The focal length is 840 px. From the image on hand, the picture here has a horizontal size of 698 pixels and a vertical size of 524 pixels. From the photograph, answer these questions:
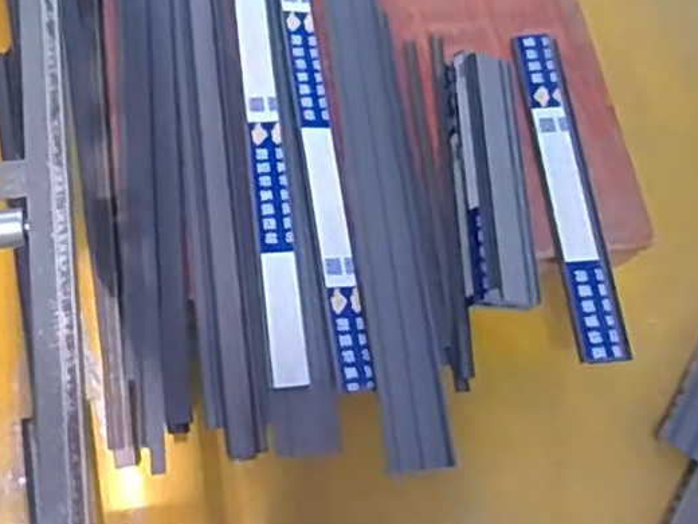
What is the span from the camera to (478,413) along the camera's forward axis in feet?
4.93

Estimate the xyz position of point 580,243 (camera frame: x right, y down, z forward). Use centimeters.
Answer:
(39.1, -3.6, 149.4)

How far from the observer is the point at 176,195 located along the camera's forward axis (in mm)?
1411

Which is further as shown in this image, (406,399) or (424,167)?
(424,167)

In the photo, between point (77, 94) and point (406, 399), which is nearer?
point (406, 399)

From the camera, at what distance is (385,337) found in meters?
1.38

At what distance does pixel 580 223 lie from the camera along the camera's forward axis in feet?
4.93

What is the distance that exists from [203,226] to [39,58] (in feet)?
1.97

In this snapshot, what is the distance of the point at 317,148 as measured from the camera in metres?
1.45

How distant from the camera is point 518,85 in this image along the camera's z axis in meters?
1.53

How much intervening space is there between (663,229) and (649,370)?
31.1 centimetres

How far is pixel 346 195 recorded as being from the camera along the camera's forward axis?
4.739ft

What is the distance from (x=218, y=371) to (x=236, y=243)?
0.21 metres

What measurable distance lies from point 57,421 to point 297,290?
675 millimetres

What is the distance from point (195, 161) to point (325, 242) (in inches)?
10.43

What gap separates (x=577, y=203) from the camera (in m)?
1.51

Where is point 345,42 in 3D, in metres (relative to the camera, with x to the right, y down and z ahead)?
(-0.006, -0.399, 1.500)

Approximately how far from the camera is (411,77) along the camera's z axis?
154.9cm

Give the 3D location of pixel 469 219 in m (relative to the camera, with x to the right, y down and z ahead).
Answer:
(0.198, -0.074, 1.440)

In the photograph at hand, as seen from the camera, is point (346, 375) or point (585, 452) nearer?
point (346, 375)

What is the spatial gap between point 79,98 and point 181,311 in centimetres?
53.7
